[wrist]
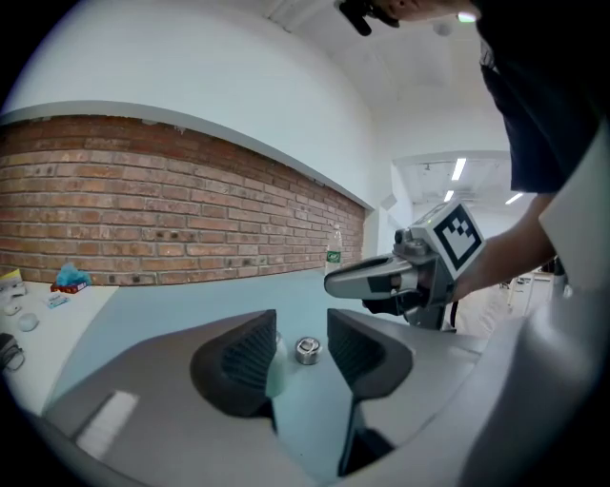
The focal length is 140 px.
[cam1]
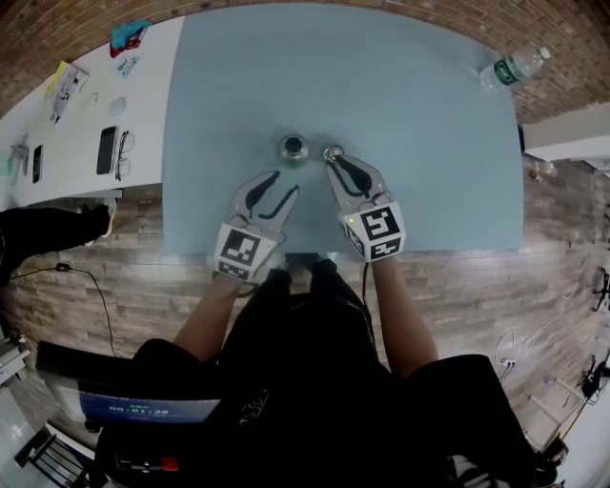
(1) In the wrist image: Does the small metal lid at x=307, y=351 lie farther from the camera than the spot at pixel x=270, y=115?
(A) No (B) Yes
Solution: A
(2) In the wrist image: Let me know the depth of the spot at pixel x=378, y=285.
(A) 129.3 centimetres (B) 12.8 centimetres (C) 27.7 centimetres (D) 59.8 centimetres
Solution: B
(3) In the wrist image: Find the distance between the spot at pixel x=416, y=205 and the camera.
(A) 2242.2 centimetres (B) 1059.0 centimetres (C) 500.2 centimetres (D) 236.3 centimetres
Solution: C
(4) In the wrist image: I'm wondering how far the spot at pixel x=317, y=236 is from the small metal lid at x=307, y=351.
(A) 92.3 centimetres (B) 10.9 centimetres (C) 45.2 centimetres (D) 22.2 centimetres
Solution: A
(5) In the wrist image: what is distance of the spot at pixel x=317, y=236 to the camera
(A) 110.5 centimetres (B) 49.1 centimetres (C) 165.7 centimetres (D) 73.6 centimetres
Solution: A
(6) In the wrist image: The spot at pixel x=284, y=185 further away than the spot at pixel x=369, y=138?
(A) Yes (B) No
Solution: B
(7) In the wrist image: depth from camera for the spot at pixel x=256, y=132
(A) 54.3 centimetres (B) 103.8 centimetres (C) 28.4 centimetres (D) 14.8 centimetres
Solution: A
